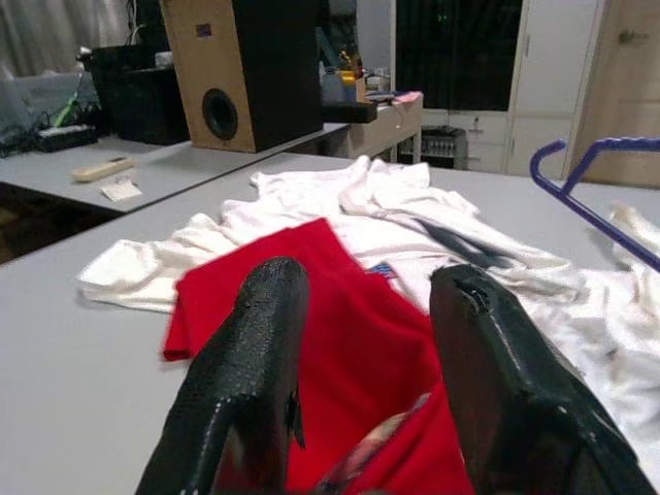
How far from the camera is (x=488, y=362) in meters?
0.068

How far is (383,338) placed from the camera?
0.233 meters

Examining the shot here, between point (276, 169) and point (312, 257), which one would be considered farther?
point (276, 169)

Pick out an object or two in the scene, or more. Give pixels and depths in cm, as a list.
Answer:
- red garment (350, 309): 24.1 cm

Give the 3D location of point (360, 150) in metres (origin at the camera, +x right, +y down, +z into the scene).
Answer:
(0.080, -0.289, 1.233)

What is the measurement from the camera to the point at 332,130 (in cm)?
109.0

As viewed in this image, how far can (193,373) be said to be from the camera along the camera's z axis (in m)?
0.065

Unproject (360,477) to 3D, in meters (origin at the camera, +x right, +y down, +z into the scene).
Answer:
(0.010, 0.087, 0.161)

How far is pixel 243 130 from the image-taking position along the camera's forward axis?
912 millimetres

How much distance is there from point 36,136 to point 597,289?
127.2 centimetres

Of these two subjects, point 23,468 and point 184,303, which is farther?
point 184,303

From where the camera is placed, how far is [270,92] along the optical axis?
906 millimetres

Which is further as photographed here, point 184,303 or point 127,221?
point 127,221

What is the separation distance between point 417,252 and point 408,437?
0.810 feet

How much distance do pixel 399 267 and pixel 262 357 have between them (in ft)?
1.006

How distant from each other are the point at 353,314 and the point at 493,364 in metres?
0.176

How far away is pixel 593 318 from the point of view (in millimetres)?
312

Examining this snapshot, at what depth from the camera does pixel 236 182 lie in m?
0.767
